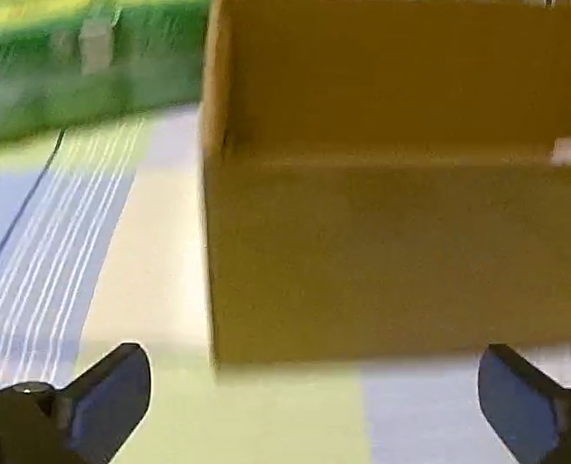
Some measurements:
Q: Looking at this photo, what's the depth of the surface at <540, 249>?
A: 28.7 cm
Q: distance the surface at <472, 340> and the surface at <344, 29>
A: 22.9 cm
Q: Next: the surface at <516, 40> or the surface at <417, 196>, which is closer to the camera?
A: the surface at <417, 196>
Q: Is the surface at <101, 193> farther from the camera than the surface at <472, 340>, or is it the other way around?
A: the surface at <101, 193>
